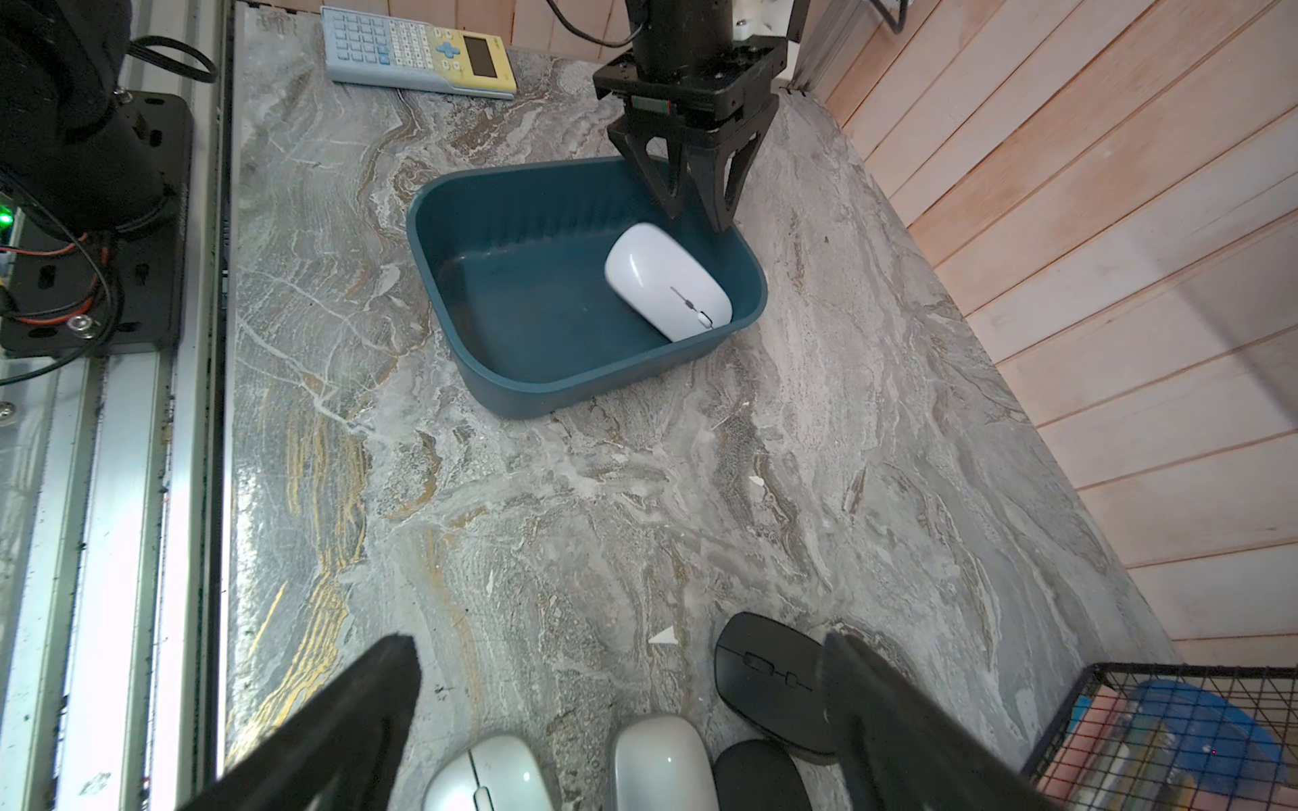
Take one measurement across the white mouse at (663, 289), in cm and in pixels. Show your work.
Physical span ≈ 6.5 cm
Edge pixels: (640, 313), (694, 259)
Span in the image = √((694 - 640)² + (313 - 259)²) = 76 px
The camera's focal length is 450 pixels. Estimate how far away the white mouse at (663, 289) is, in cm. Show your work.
Depth = focal length × physical span / span in the image = 450 × 6.5 / 76 = 38.5 cm
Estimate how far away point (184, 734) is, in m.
0.20
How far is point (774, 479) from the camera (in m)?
0.36
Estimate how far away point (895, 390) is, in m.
0.45
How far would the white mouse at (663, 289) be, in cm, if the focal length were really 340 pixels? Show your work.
Depth = focal length × physical span / span in the image = 340 × 6.5 / 76 = 29.1 cm
